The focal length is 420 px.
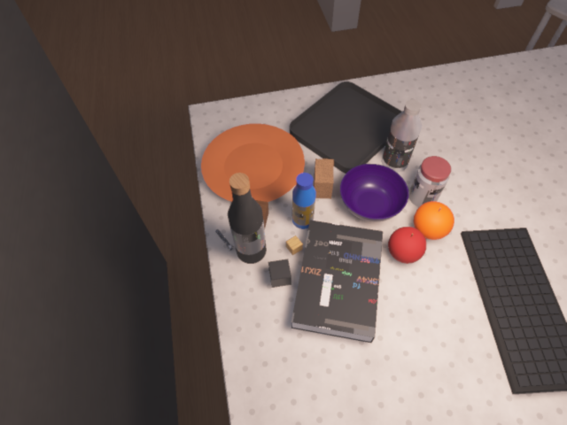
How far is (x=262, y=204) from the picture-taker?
839mm

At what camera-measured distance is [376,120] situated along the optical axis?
1009mm

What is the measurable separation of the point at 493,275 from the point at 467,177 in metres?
0.241

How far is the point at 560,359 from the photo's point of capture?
697mm

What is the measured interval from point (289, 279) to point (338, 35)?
2125mm

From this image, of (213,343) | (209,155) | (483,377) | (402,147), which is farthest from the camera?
(213,343)

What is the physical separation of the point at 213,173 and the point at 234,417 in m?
0.491

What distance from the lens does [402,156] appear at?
88.2 cm

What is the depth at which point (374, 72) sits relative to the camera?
7.630 feet

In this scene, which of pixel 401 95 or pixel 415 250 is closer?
pixel 415 250

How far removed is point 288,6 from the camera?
2673 millimetres

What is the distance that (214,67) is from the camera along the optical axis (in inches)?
93.23

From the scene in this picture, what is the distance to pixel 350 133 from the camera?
98.9cm

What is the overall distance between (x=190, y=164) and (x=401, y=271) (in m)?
1.411

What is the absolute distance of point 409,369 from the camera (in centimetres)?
70.6

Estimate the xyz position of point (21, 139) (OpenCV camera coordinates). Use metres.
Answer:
(-0.439, -0.123, 0.703)

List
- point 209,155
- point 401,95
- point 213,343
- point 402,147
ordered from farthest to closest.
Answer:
point 213,343, point 401,95, point 209,155, point 402,147

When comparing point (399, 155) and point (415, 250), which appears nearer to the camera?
point (415, 250)

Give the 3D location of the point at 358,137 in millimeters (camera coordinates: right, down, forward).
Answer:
(175, -175, 982)

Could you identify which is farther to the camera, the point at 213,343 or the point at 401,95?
the point at 213,343

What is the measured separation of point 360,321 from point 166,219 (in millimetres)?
1299

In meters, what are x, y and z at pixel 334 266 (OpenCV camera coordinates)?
(0.094, 0.100, 0.771)

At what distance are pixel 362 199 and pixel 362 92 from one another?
32.2 centimetres
